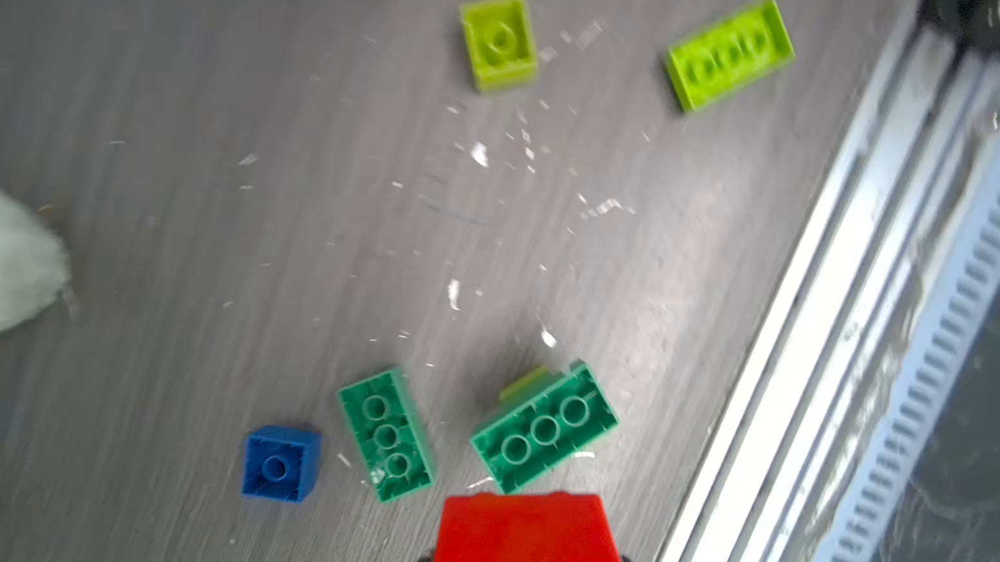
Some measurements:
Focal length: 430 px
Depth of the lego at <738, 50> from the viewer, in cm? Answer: Close to 23.8 centimetres.
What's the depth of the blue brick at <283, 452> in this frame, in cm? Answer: 23.4 centimetres or so.
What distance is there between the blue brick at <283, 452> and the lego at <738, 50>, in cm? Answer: roughly 32.4 centimetres
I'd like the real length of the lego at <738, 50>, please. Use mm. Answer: 68 millimetres.
